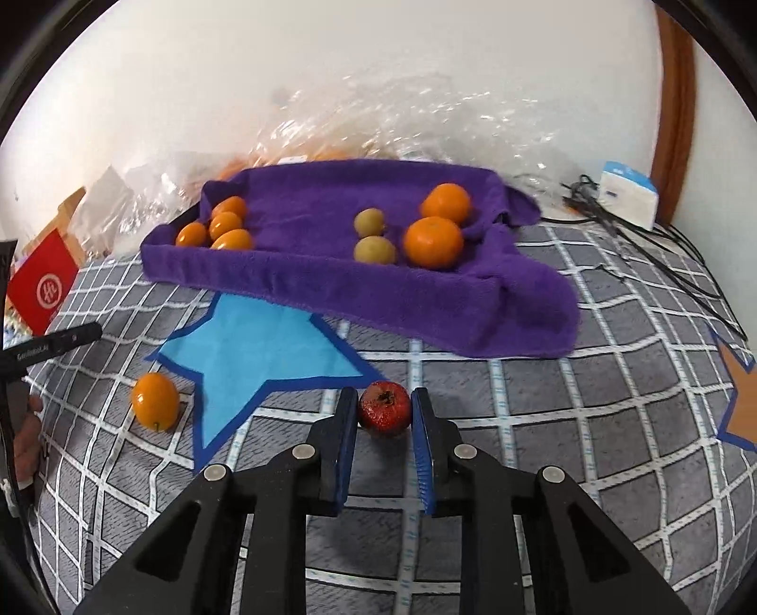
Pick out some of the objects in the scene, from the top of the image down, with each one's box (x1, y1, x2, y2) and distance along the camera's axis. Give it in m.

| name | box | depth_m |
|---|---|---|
| clear plastic bag | [247, 74, 580, 201] | 0.328 |
| purple towel | [141, 160, 579, 358] | 0.138 |
| small orange oval fruit | [420, 183, 472, 226] | 0.209 |
| small orange oval fruit | [211, 196, 247, 220] | 0.261 |
| green round fruit | [354, 208, 385, 238] | 0.218 |
| small orange oval fruit | [209, 211, 242, 241] | 0.234 |
| small orange oval fruit | [403, 216, 464, 270] | 0.183 |
| small orange oval fruit | [175, 221, 208, 247] | 0.233 |
| small orange oval fruit | [211, 228, 255, 250] | 0.203 |
| green round fruit | [353, 236, 396, 264] | 0.181 |
| small orange oval fruit | [131, 372, 179, 431] | 0.116 |

